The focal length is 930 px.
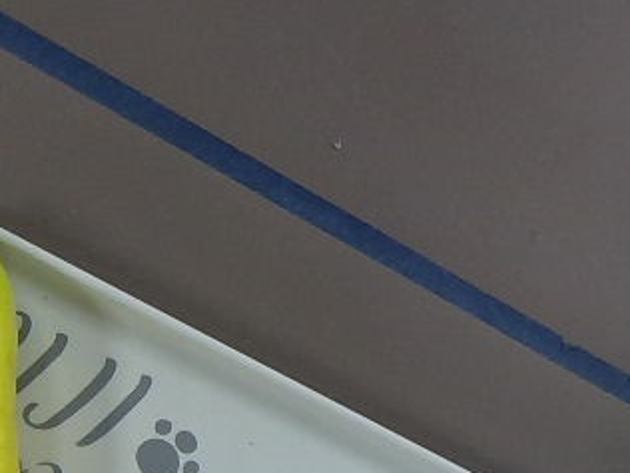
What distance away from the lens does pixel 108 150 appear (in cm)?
31.0

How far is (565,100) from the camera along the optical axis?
1.122 feet

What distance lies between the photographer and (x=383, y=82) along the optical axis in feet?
1.082

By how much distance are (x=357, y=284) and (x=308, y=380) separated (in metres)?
0.037

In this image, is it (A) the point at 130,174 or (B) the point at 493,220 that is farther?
(B) the point at 493,220

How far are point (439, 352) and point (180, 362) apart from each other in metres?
0.088

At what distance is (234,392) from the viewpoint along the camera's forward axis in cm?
30.5

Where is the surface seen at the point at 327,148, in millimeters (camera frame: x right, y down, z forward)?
(5, -30, 323)

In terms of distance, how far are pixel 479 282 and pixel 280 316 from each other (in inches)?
2.85

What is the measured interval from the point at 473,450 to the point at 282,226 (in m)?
0.103

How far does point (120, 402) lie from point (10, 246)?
5.8 cm

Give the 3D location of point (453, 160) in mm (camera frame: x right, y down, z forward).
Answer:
(50, -27, 331)

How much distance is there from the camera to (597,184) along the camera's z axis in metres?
0.340

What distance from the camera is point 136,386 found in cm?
30.1

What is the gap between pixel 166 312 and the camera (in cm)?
30.7

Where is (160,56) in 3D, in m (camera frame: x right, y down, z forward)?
(-0.050, -0.058, 0.317)

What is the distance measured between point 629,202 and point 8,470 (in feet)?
0.756

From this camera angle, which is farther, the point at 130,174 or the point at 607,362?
the point at 607,362

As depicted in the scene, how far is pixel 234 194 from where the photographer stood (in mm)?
315

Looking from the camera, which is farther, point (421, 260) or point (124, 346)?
point (421, 260)

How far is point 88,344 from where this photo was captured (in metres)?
0.300
